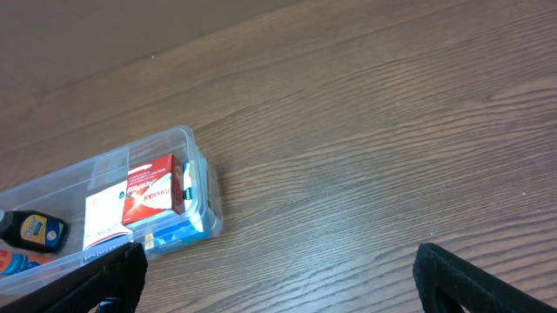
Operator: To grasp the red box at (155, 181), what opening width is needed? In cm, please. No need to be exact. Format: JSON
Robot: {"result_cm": 7}
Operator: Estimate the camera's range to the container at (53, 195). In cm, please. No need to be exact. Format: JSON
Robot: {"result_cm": 41}
